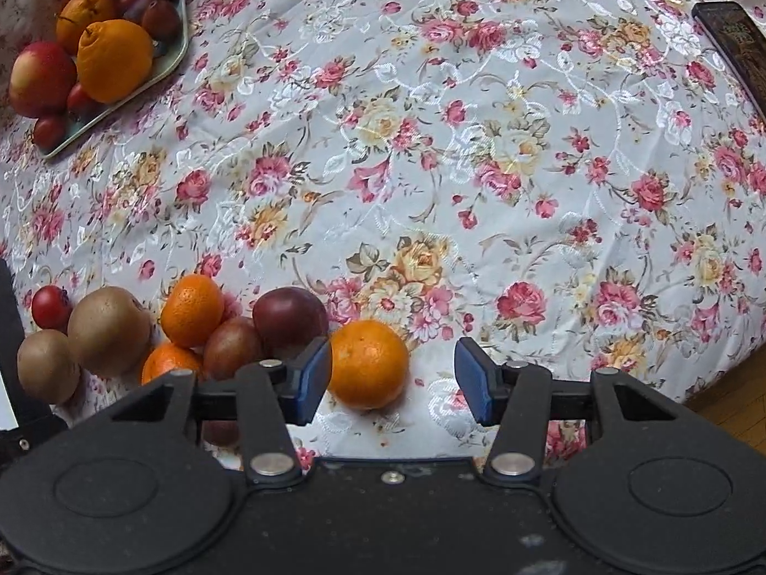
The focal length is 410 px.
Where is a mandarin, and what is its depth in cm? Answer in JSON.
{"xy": [370, 357], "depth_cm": 17.3}
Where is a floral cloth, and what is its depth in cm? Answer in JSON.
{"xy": [449, 112], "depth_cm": 23.3}
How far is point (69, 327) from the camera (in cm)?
18.8
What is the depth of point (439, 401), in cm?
18.7
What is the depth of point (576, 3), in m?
0.25
